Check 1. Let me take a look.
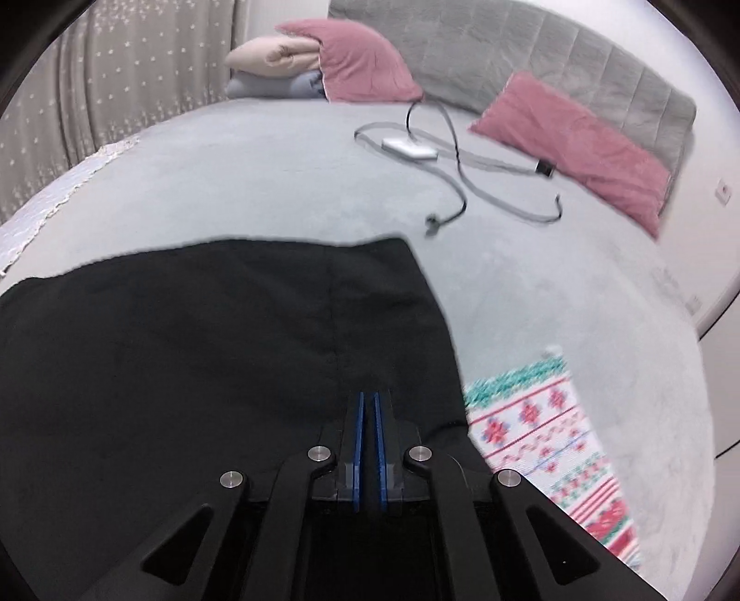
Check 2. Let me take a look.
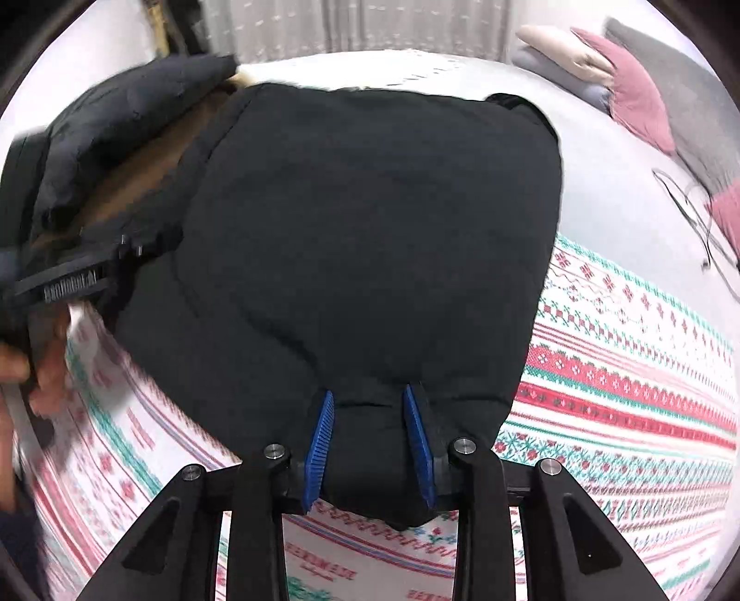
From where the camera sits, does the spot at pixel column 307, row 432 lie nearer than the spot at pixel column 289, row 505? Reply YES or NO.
NO.
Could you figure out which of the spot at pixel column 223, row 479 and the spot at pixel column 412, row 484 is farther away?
spot at pixel column 412, row 484
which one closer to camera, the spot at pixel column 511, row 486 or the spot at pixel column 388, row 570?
spot at pixel column 511, row 486
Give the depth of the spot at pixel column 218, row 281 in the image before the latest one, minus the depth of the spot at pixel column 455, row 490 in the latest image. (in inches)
3.9
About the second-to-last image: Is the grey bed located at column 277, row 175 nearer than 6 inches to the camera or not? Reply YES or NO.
NO.
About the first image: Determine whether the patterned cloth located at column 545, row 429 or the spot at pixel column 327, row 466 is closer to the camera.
spot at pixel column 327, row 466
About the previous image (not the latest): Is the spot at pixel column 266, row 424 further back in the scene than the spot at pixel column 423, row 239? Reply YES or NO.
NO.
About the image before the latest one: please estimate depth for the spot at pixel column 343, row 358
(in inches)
5.6
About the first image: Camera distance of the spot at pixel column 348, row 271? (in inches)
7.1
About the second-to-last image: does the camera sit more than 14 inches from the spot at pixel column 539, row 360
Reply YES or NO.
NO.
